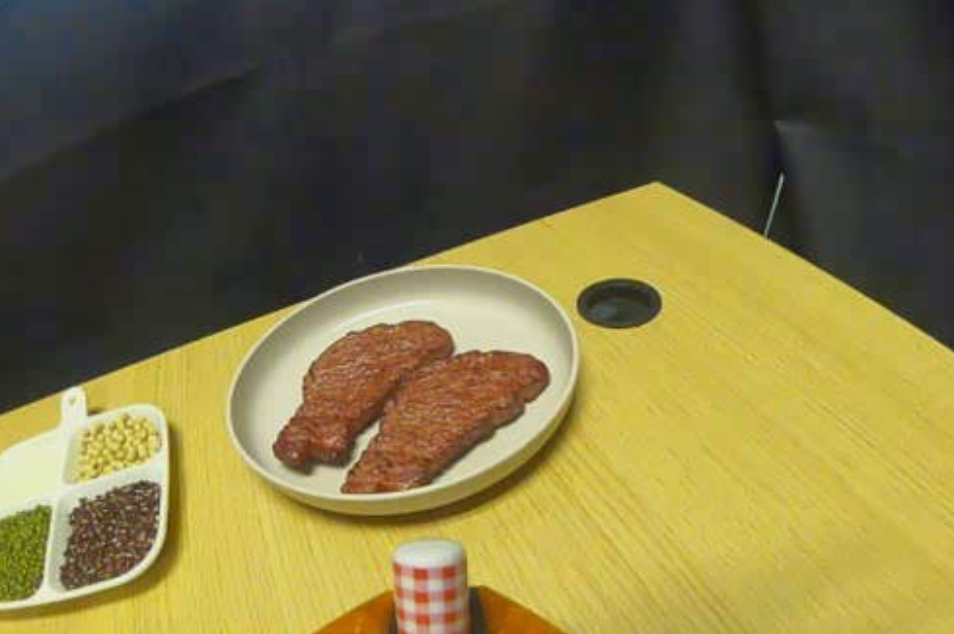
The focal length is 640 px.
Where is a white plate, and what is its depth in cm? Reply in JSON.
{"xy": [485, 306], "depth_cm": 39.1}
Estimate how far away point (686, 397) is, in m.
0.313
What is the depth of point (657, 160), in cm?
68.1
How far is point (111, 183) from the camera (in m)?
0.494
